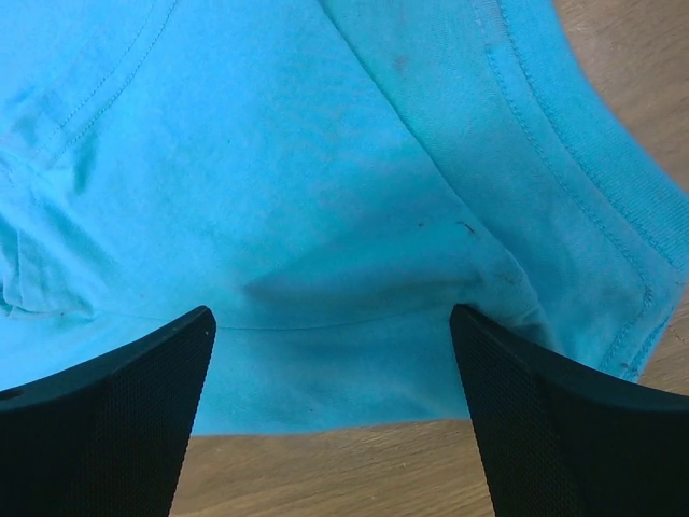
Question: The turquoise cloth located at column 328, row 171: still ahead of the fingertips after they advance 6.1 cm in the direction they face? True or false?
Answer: False.

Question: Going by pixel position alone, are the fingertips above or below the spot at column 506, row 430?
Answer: Above.

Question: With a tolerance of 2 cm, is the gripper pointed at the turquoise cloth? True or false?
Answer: False.

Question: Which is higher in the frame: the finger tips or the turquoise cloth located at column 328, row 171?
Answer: The turquoise cloth located at column 328, row 171.

